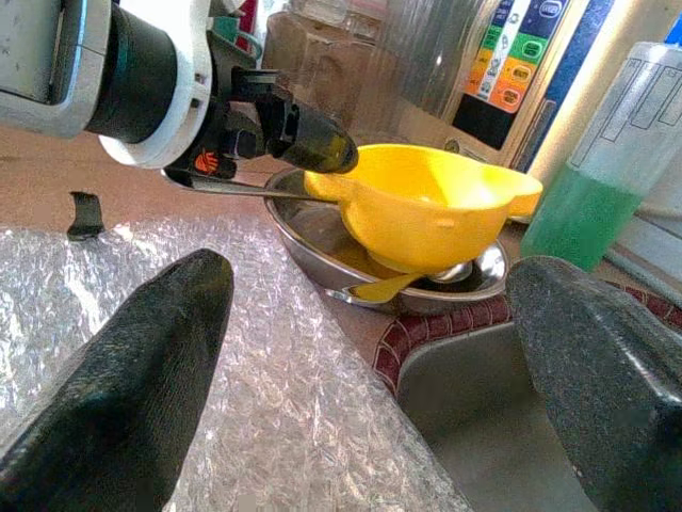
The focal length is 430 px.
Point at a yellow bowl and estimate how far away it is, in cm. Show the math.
Pixel: (427, 226)
Opposite edges: (305, 177), (497, 233)
Size in pixels = sqrt((497 - 305)**2 + (233 - 177)**2) = 200 px
Physical size ~ 11.6 cm
Distance = focal length * physical size / size in pixels = 430 * 11.6 / 200 = 24.9 cm
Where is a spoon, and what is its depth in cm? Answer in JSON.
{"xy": [379, 292], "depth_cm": 21.3}
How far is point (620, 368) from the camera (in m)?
0.064
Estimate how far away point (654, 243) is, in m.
0.442
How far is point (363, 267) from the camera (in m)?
0.268
